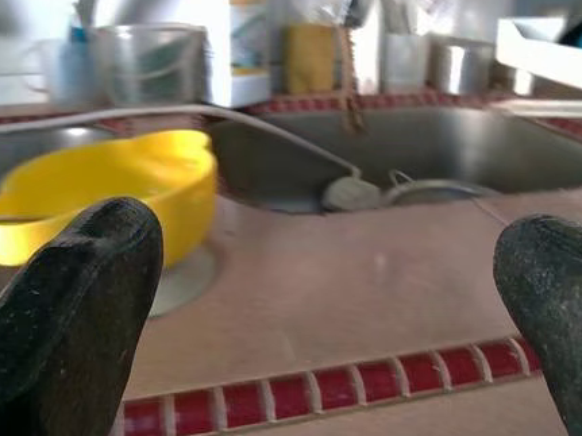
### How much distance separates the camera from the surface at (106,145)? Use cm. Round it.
~33 centimeters

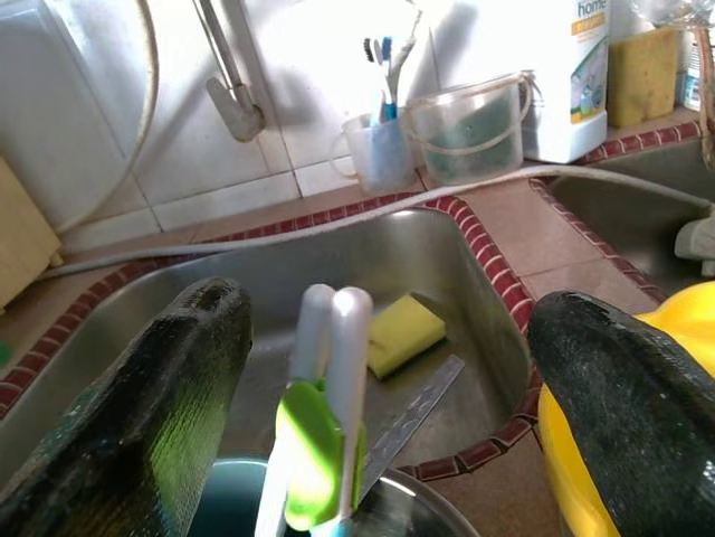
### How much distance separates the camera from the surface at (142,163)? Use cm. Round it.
~53 centimeters

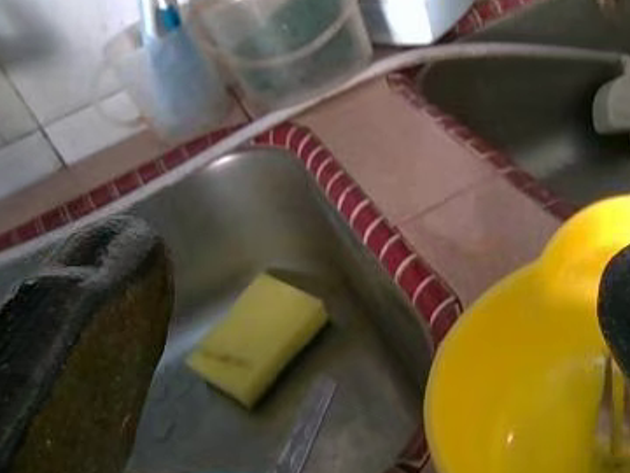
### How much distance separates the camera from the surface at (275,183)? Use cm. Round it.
~51 centimeters

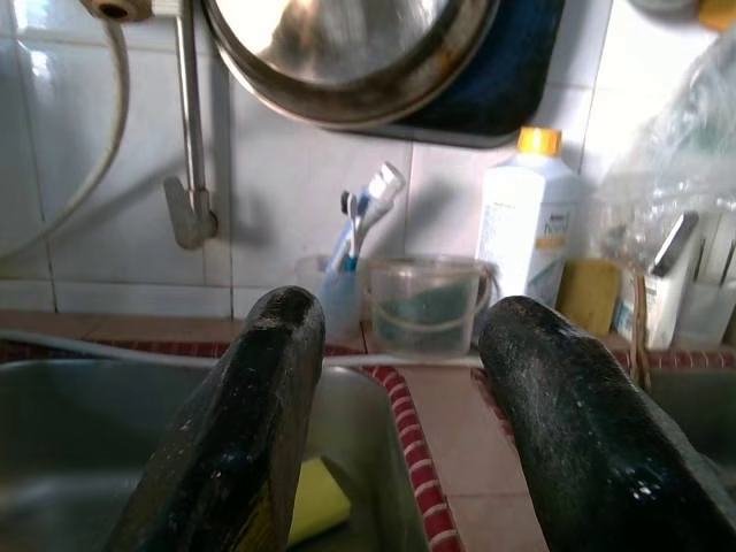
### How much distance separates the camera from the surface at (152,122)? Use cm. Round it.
~45 centimeters

